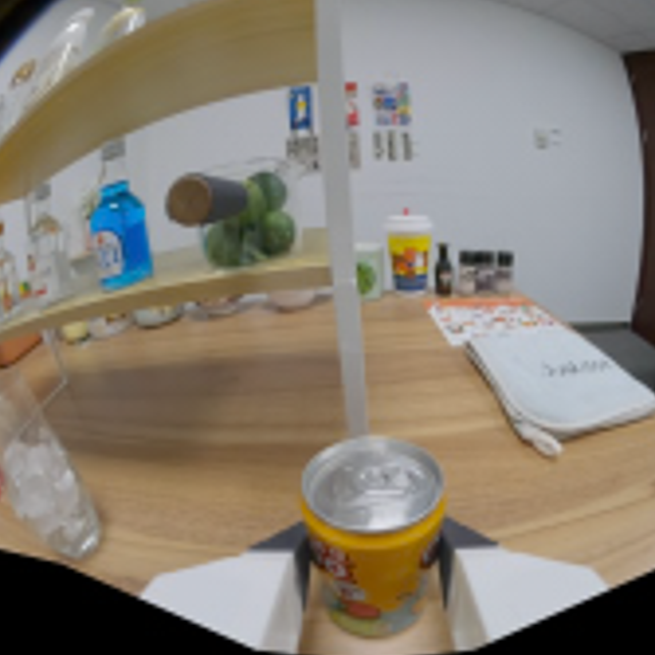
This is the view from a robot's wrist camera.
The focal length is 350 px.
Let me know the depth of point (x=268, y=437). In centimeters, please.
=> 29cm.
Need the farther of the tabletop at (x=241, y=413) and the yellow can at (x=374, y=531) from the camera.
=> The tabletop.
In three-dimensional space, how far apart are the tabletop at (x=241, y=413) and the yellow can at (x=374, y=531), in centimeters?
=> 26cm.
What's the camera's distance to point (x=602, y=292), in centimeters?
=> 196cm.
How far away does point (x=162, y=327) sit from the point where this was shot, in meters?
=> 0.61m.
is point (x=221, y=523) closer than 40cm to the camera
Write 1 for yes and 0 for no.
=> 1
